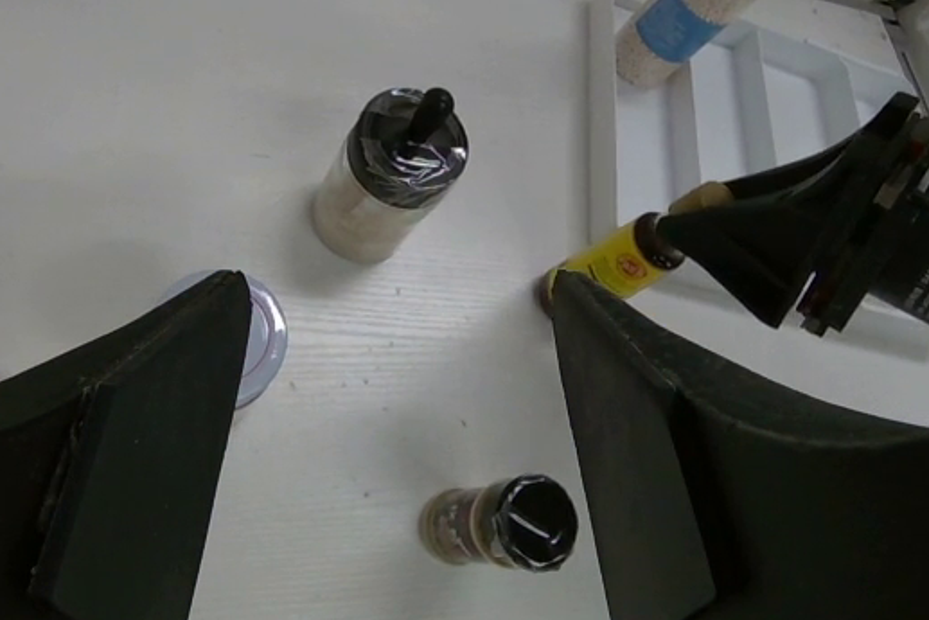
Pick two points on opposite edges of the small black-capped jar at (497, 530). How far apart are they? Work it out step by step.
Physical size ~ 3.9 cm
Opposite edges: (497, 482), (497, 566)
Size in pixels = 566 - 482 = 84 px
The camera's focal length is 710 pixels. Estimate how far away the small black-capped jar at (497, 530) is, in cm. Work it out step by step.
Distance = focal length * physical size / size in pixels = 710 * 3.9 / 84 = 33.0 cm
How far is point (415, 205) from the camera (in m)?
0.372
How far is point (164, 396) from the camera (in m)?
0.101
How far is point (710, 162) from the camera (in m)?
0.596
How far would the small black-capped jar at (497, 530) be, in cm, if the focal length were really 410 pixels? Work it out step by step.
Distance = focal length * physical size / size in pixels = 410 * 3.9 / 84 = 19.0 cm
